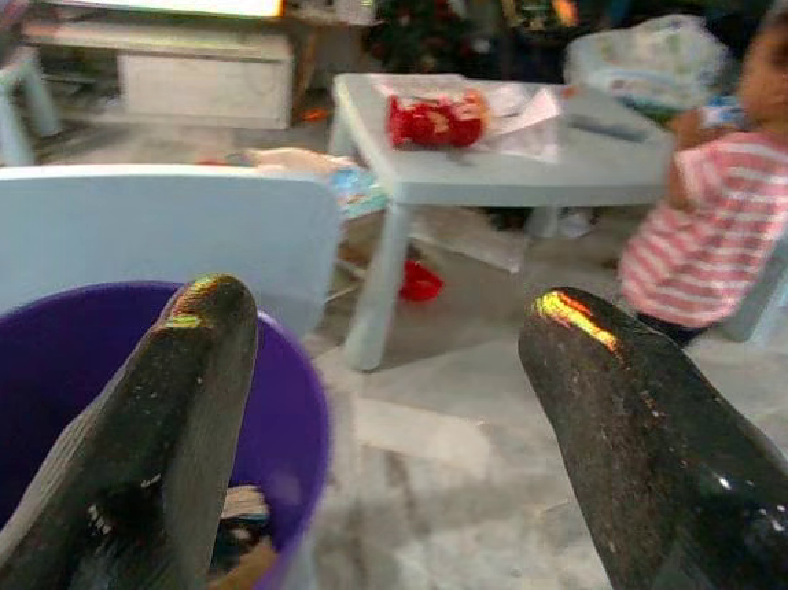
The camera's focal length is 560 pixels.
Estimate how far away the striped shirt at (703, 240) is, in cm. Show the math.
Physical size ~ 36.9 cm
Edges: (661, 319), (760, 135)
Size in the image = sqrt((760 - 661)**2 + (319 - 135)**2) = 209 px
Depth = focal length * physical size / size in the image = 560 * 36.9 / 209 = 98.9 cm
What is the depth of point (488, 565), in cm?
89.9
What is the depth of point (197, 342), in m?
0.074
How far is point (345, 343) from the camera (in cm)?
120.3
